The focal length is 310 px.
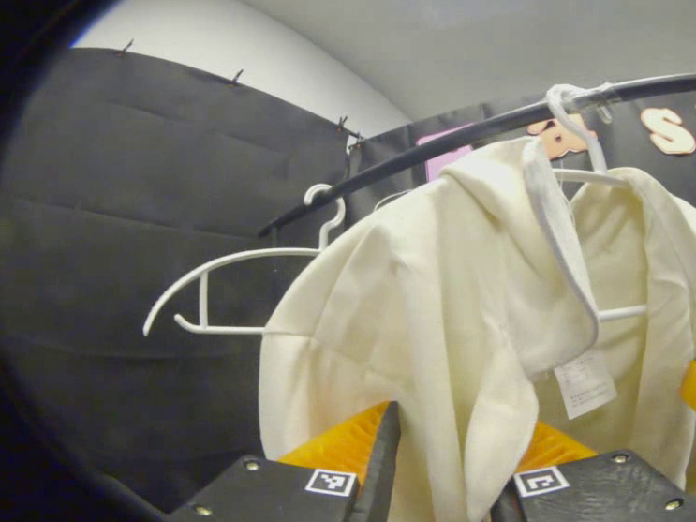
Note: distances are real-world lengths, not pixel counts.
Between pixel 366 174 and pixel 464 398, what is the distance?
27.7cm

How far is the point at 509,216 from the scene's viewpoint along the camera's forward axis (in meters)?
0.117

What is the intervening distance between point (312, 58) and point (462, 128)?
2489 millimetres

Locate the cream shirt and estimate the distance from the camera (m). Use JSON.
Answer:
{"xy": [434, 322], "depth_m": 0.112}

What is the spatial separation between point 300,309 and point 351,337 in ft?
0.096

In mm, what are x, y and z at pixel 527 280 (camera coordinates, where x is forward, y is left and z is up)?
(110, -75, -10)

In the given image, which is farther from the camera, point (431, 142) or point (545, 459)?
point (431, 142)

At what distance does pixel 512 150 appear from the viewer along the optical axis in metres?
0.135

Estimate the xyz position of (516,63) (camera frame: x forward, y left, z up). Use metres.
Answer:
(1.752, -1.303, 1.991)

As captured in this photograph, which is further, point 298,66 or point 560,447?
point 298,66

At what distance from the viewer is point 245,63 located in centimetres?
148.8

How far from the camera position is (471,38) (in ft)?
5.446

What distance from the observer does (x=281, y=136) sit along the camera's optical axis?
1132 millimetres

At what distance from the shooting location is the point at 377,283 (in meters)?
0.134

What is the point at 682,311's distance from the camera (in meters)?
0.090

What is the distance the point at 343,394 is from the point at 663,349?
20.0cm

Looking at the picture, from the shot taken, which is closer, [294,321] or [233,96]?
[294,321]

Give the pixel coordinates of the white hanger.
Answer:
(598, 164)

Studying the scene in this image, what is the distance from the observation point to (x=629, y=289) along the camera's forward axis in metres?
0.136

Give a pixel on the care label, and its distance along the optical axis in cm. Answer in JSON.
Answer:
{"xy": [584, 383], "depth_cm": 14.7}
